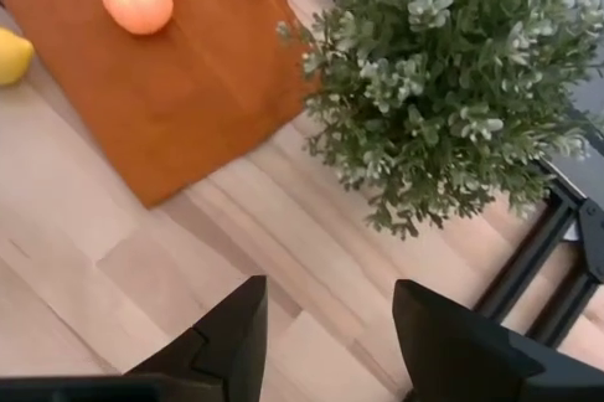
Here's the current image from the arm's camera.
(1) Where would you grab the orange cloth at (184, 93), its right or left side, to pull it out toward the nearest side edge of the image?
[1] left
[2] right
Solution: [1]
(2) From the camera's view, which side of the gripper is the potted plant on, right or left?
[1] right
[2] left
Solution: [1]
